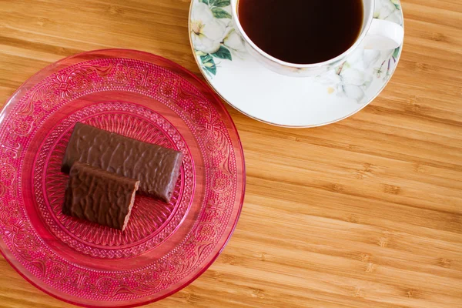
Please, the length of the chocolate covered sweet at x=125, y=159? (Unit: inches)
It comes to about 3.0 inches.
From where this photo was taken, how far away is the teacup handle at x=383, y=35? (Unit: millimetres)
About 435 millimetres from the camera.
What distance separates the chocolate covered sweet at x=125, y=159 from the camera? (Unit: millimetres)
About 471 millimetres from the camera.
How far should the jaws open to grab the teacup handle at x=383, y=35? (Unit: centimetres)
2.5 centimetres wide.
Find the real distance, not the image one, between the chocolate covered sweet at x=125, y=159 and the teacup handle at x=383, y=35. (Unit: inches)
My estimate is 7.4 inches.
